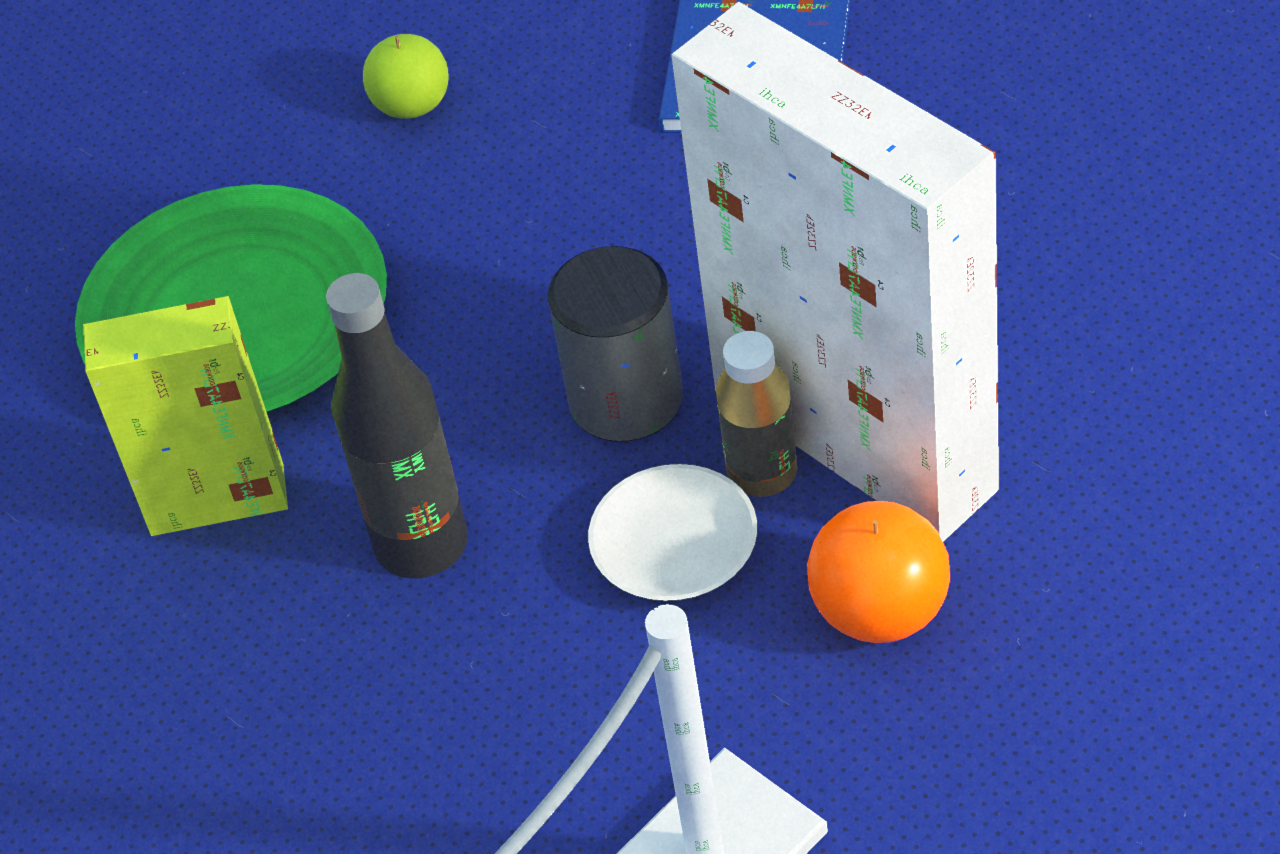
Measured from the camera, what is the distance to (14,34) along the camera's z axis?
2.096 m

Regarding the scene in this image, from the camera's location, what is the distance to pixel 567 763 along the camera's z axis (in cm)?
164.4

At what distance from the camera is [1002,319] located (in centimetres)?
182.2

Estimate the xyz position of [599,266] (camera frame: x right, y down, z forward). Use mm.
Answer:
(-25, -99, 1738)

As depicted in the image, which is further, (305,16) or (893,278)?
(305,16)

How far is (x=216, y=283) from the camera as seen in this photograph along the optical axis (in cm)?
190.9

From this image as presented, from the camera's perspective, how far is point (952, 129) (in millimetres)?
1520

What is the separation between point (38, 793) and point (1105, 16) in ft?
2.976

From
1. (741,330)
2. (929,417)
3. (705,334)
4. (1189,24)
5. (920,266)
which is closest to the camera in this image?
(920,266)

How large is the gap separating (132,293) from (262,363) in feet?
0.373

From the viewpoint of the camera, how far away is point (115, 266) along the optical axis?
6.263ft

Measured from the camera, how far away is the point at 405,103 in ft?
6.439

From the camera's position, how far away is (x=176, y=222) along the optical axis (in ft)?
6.334

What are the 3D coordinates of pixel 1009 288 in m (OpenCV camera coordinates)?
(0.240, -0.090, 1.838)

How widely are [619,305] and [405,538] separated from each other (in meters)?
0.192

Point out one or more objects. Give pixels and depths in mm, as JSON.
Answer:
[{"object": "bowl", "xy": [672, 532], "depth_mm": 1737}, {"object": "bottle", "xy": [392, 439], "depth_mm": 1636}]

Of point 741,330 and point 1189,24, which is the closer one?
point 741,330

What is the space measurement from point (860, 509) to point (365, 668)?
12.37 inches
